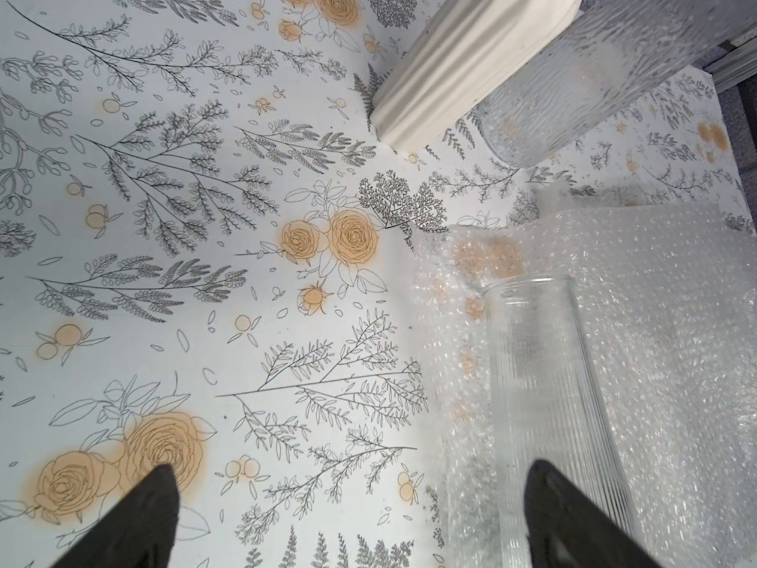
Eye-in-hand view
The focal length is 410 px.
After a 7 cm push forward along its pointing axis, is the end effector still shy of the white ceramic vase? yes
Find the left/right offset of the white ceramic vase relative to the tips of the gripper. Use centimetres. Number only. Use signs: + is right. +8.6
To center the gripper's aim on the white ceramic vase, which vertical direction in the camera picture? up
